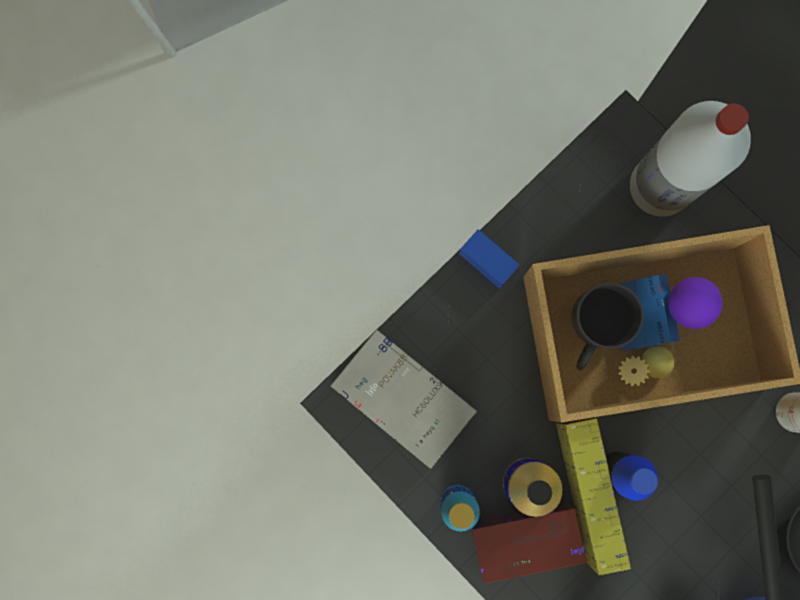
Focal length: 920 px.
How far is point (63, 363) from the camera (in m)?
1.949
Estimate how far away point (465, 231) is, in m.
1.951
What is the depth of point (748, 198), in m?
1.684
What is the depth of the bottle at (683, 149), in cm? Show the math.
Actual size ≈ 8.2 cm
Edges: (666, 132), (716, 182)
Apparent size = √((716 - 666)² + (182 - 132)²) = 71 px
Depth = focal length · actual size / apparent size = 920 · 8.2 / 71 = 106.3 cm
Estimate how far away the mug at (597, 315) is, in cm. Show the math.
Actual size ≈ 8.5 cm
Edges: (584, 292), (615, 347)
Apparent size = √((615 - 584)² + (347 - 292)²) = 63 px
Depth = focal length · actual size / apparent size = 920 · 8.5 / 63 = 124.1 cm
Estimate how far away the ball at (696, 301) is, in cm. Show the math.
Actual size ≈ 6.3 cm
Edges: (677, 321), (713, 285)
Apparent size = √((713 - 677)² + (321 - 285)²) = 51 px
Depth = focal length · actual size / apparent size = 920 · 6.3 / 51 = 113.6 cm
